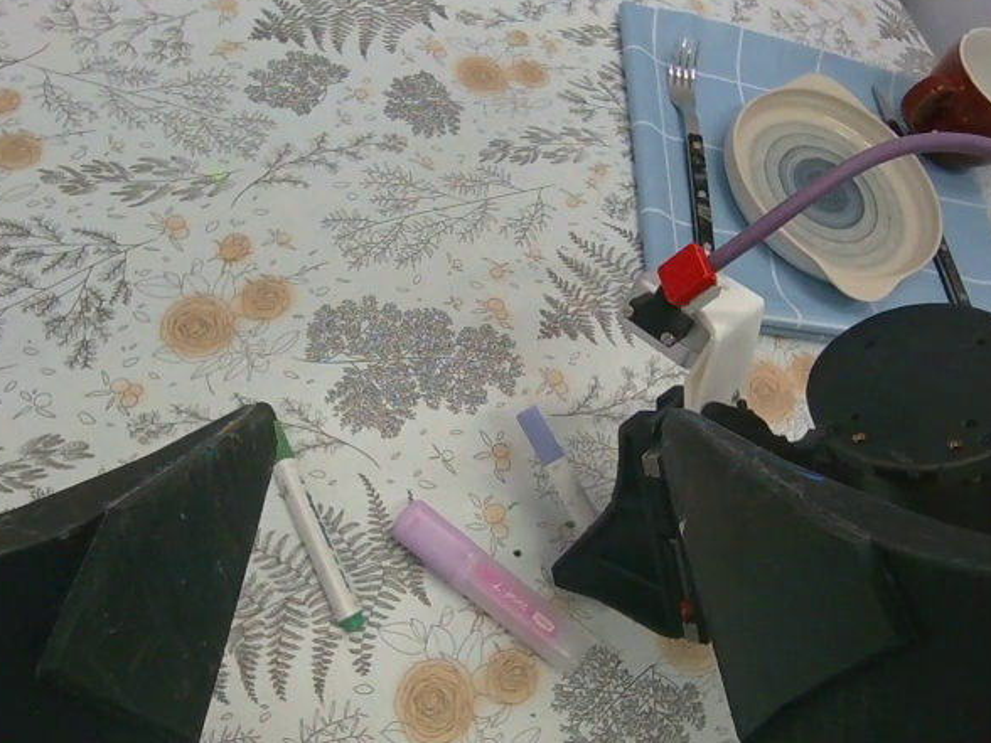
* **forward distance from the gripper tips along the gripper's axis to the white pen near (x=346, y=607):** 2.5 cm.
* **the pink highlighter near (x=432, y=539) forward distance from tips along the gripper's axis:** 5.8 cm.
* **the pink highlighter horizontal side vs hand:** Left.
